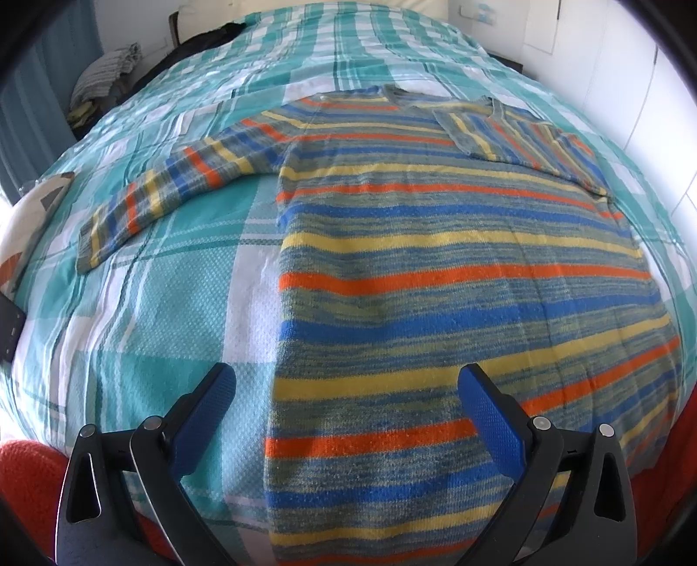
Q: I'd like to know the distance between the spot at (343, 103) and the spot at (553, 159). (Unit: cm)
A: 26 centimeters.
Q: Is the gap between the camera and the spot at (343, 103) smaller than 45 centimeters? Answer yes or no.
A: Yes.
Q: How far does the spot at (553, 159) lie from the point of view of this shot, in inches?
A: 9 inches.
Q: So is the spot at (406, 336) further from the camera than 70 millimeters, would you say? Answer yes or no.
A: Yes.
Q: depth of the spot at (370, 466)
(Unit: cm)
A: 10 centimeters.
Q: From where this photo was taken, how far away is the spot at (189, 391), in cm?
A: 11 centimeters.
